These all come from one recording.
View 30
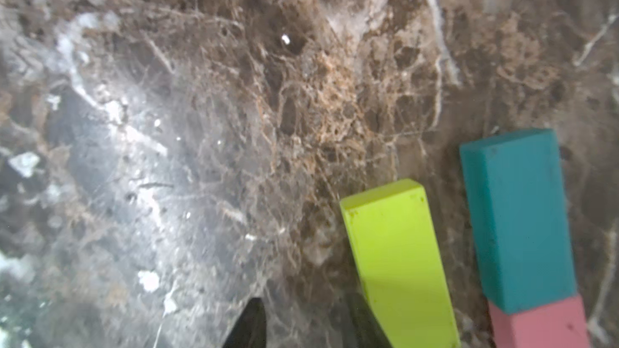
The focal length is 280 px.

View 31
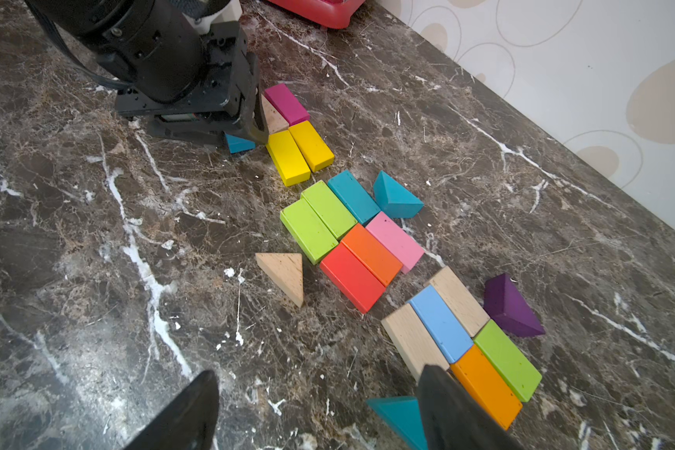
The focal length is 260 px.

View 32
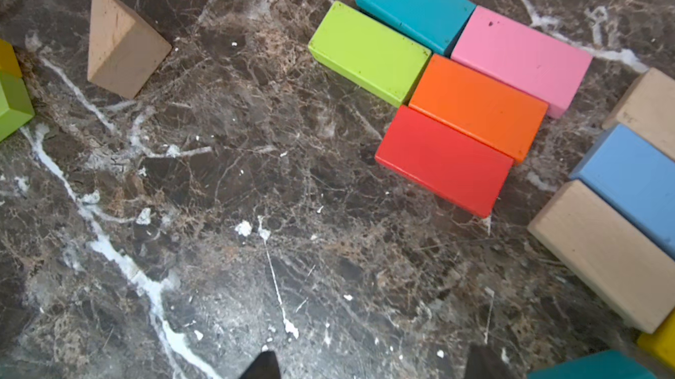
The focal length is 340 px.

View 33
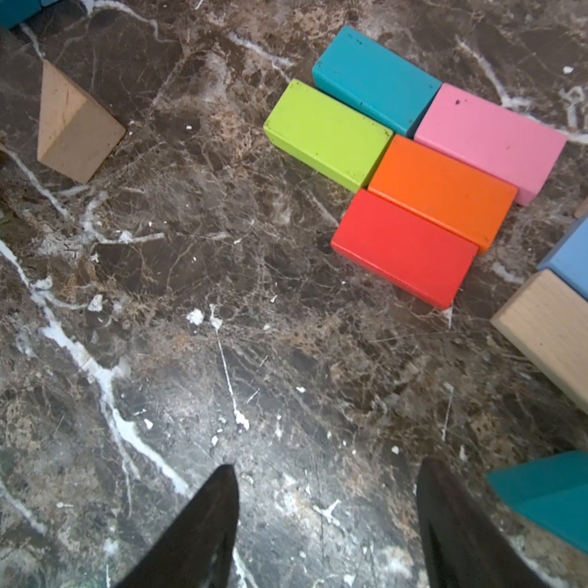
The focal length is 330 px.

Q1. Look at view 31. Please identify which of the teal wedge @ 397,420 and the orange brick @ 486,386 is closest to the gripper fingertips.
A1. Pretty sure it's the teal wedge.

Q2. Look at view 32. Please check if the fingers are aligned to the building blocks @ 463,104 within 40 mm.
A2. no

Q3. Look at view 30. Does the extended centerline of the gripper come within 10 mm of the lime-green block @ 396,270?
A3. no

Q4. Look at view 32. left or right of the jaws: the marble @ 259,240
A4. Hmm, left.

